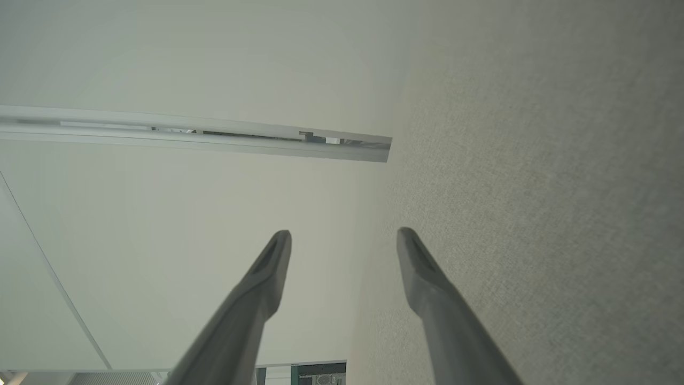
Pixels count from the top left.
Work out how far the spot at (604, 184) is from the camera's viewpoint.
Approximately 10.8 centimetres.

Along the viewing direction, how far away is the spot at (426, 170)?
Roughly 25.8 centimetres.

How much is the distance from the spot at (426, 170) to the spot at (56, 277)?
I'd say 113.8 centimetres.

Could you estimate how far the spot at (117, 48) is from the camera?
52.6 centimetres from the camera.

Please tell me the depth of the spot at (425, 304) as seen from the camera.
7.8 centimetres, roughly.

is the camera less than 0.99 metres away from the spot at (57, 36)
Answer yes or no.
Yes

